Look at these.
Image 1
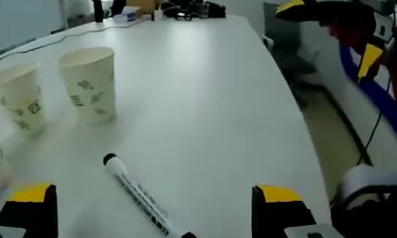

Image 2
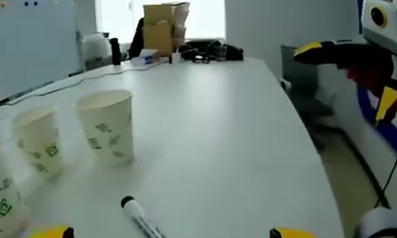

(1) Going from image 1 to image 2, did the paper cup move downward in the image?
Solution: Yes
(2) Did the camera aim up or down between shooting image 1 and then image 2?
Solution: Up
